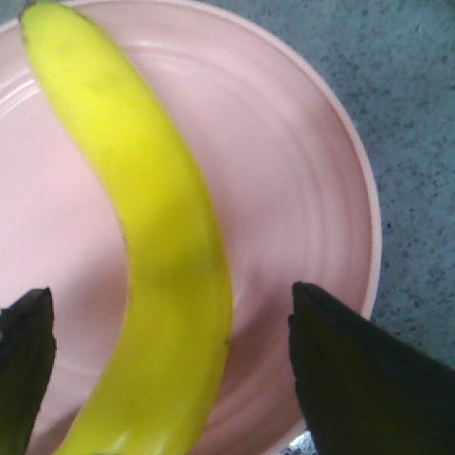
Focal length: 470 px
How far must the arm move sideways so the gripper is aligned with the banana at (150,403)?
5 millimeters to the left
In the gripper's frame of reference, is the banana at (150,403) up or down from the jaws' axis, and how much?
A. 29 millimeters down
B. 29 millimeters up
A
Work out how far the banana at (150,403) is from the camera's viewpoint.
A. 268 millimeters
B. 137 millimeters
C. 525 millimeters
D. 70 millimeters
B
